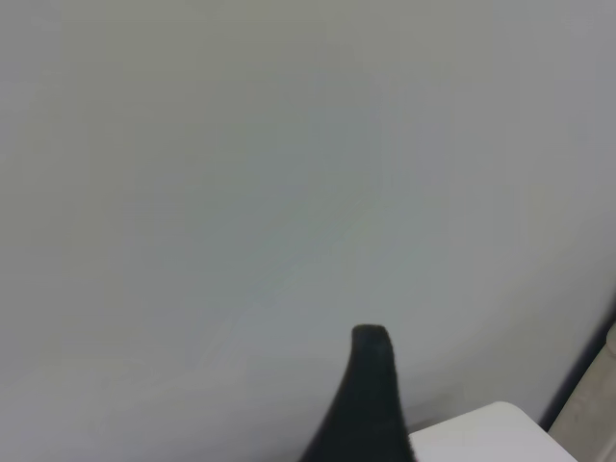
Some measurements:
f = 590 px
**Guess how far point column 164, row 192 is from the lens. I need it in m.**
0.360

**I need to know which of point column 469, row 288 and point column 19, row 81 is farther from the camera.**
point column 469, row 288

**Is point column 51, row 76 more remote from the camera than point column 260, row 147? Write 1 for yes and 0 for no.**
0

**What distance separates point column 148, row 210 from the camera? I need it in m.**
0.363

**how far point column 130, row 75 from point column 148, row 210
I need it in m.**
0.087

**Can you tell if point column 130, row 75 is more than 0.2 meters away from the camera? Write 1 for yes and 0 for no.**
1

